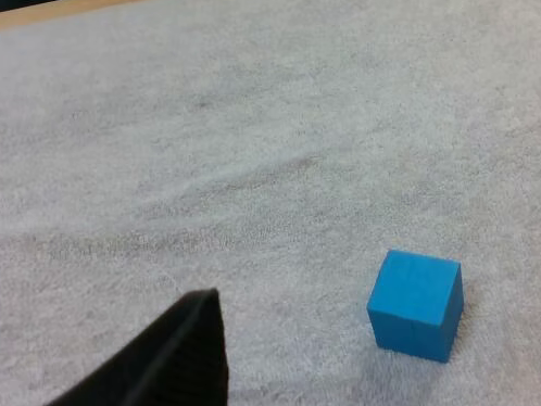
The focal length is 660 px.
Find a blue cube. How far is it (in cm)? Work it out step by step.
Location: (416, 301)
Edges: (404, 352), (428, 256)
Span in pixels = sqrt((428 - 404)^2 + (352 - 256)^2) = 99 px
True span ≈ 5.4 cm
Depth = focal length * true span / span in pixels = 660 * 5.4 / 99 = 36.0 cm
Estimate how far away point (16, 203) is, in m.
0.504
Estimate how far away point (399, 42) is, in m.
0.557
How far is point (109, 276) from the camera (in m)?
0.438
